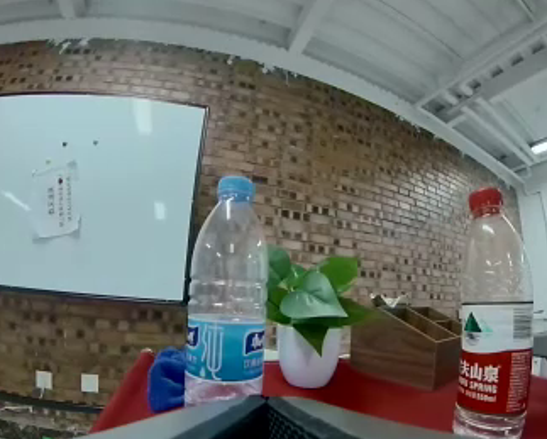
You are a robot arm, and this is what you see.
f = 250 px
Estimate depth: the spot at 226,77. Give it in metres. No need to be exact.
It's roughly 1.67 m from the lens.

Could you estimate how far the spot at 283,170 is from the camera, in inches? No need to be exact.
63 in or so.

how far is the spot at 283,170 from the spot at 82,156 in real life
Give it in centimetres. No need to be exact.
I'd say 108 cm.

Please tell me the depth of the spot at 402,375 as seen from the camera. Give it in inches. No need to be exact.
14 in or so.

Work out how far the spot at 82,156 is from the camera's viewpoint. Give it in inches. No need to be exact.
About 37 in from the camera.

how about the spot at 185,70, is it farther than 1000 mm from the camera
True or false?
true

